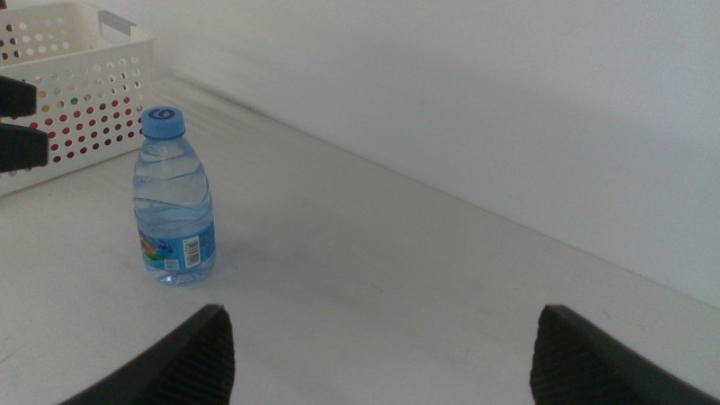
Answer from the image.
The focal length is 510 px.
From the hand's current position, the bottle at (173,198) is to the left.
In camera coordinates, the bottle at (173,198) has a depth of forty-two centimetres.
